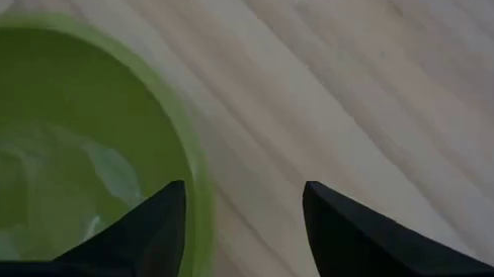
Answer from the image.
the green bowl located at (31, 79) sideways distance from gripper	0.11 m left.
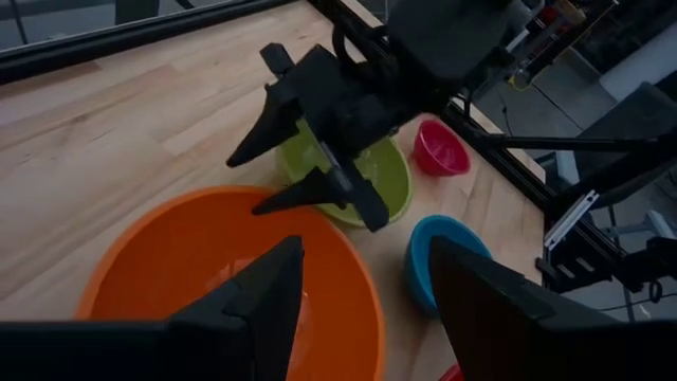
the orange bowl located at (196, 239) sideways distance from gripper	0.13 m left.
